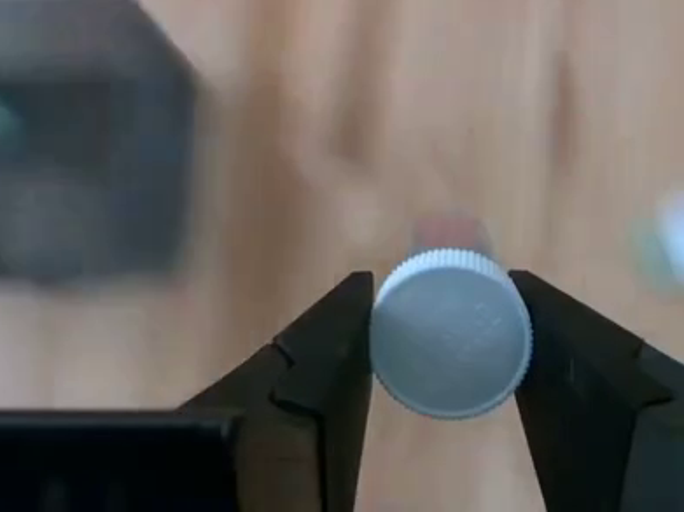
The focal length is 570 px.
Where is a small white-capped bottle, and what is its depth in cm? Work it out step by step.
Pixel: (453, 332)
Opposite edges: (404, 261), (492, 410)
Size in the image = √((492 - 404)² + (410 - 261)²) = 173 px
True size ≈ 2.7 cm
Depth = focal length · true size / size in the image = 570 · 2.7 / 173 = 8.9 cm
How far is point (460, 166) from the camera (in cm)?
30.4
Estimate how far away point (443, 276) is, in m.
0.091
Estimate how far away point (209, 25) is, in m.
0.337
